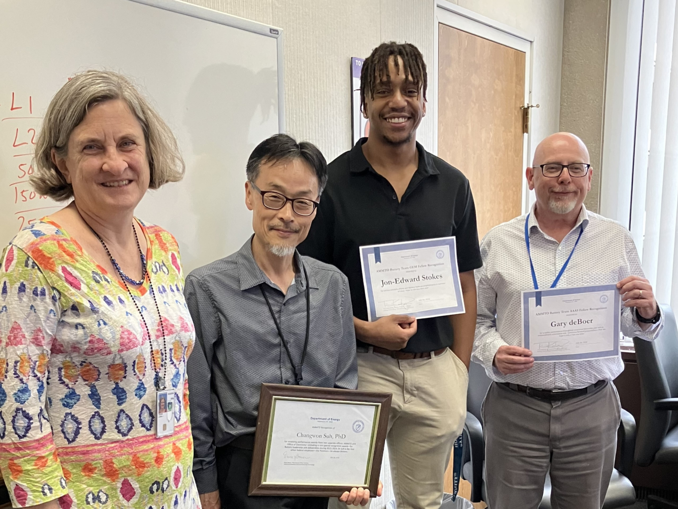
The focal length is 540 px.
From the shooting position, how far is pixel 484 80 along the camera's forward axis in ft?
9.77

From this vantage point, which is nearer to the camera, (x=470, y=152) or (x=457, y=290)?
(x=457, y=290)

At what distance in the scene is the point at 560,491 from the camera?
1798 millimetres

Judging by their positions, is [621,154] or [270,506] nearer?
[270,506]

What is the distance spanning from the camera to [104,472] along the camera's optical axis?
3.07 ft

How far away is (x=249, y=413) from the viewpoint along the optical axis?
120 cm

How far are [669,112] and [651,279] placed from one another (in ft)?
3.25

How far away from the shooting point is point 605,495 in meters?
1.96

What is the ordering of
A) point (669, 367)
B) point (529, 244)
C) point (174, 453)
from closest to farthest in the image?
point (174, 453), point (529, 244), point (669, 367)

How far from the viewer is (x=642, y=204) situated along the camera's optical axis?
3.30m

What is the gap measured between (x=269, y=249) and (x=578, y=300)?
3.23 ft

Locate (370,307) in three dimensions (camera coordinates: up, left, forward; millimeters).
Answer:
(-148, -88, 1515)

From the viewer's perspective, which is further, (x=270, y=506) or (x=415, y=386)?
(x=415, y=386)

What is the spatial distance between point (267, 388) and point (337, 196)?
636 mm

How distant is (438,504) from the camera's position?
1657 mm

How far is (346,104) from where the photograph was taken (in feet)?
6.96

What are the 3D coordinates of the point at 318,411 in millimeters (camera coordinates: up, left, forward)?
(-356, 46, 1236)

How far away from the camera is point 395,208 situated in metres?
1.58

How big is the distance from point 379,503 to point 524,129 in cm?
229

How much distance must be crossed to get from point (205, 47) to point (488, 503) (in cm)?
177

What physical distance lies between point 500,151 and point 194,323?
2.44 metres

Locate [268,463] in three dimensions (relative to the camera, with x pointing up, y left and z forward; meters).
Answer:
(-0.46, 0.16, 1.20)

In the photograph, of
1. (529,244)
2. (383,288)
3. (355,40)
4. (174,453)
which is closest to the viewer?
(174,453)
